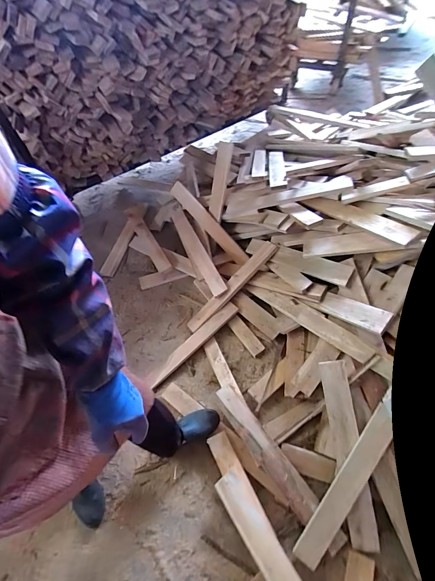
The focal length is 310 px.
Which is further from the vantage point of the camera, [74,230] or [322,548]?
[322,548]

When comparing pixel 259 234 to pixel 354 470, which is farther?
pixel 259 234

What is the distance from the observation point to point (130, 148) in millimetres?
1574

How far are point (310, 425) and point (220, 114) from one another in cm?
159.4

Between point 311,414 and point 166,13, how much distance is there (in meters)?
1.595

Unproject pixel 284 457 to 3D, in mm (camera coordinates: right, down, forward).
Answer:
(212, 531, 981)

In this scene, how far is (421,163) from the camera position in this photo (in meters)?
1.025

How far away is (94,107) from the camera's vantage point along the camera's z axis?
1.308m

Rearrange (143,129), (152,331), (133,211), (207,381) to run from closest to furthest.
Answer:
(207,381), (152,331), (143,129), (133,211)

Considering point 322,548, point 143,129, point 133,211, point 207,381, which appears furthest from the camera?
point 133,211

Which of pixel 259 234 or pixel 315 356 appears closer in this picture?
pixel 315 356

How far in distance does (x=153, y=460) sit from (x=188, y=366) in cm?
33.7

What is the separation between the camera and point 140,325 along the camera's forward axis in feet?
4.336

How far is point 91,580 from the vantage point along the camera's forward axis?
88.7 cm

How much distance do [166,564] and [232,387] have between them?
532 mm

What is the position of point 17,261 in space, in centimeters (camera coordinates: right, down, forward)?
(-18.6, -2.7, 28.7)

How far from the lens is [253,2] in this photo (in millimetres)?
1382

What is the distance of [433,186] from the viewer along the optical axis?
1.108m

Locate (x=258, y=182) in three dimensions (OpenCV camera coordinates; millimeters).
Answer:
(189, -493, 1407)

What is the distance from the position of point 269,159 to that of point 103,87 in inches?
31.88

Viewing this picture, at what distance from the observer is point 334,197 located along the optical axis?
1.224 meters

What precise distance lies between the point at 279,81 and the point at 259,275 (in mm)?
1356

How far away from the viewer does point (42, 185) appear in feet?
0.966
